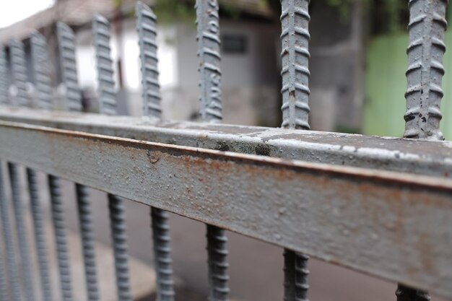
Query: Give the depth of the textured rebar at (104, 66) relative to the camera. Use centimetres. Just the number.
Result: 49.7
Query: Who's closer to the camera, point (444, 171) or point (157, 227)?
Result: point (444, 171)
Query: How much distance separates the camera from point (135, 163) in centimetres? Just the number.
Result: 38.5
